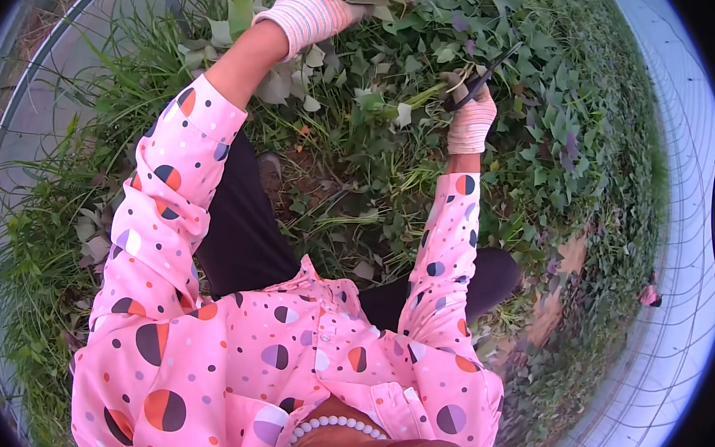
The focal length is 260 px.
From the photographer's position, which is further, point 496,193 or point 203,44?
point 496,193

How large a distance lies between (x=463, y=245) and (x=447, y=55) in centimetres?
30.5

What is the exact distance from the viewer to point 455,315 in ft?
1.05

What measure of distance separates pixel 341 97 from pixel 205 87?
0.56m

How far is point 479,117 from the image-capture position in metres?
0.33

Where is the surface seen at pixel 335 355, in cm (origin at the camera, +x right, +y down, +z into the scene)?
(-2.1, 13.9, 24.4)

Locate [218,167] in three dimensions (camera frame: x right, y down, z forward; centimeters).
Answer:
(-14.3, -5.7, 23.1)

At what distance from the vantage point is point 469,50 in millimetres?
495

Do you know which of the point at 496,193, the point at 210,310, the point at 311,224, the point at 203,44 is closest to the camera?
the point at 210,310

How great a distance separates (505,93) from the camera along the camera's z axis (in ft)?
1.98

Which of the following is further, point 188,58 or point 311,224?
point 311,224

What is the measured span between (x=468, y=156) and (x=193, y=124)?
1.169ft

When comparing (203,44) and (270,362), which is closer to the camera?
(270,362)

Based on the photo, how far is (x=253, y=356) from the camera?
0.20 m

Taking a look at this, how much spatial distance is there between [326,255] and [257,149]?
348 mm

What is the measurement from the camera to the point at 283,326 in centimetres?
26.4

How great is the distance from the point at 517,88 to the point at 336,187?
0.64m

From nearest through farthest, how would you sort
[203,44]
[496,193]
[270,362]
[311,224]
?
1. [270,362]
2. [203,44]
3. [311,224]
4. [496,193]

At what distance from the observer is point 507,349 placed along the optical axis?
115.3cm

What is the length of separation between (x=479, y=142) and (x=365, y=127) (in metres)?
0.28

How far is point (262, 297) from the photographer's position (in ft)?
0.92

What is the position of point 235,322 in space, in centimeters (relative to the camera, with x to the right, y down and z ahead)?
(-11.5, 9.5, 21.1)

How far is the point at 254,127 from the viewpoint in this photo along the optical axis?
1.966 feet
